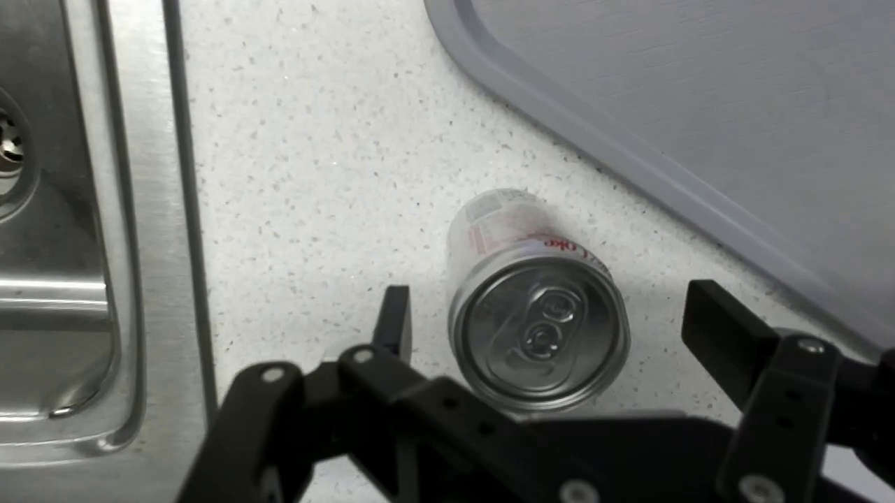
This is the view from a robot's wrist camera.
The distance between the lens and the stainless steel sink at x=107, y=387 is 0.273m.
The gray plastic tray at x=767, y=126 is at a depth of 0.246m.
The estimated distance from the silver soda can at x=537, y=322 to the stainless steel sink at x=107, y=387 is 0.245m.
